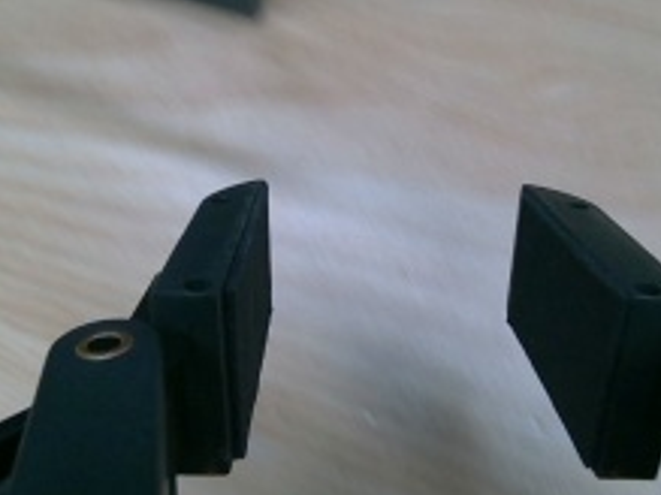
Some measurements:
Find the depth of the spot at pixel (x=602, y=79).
approx. 16.0 cm
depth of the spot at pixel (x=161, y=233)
approx. 14.5 cm
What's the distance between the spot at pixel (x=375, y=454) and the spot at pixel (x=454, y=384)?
approx. 2.0 cm
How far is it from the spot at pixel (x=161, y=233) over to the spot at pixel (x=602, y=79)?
approx. 11.3 cm
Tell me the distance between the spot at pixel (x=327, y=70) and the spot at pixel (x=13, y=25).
approx. 8.5 cm
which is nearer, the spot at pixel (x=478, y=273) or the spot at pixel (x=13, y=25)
the spot at pixel (x=478, y=273)
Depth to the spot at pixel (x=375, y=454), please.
approx. 12.5 cm
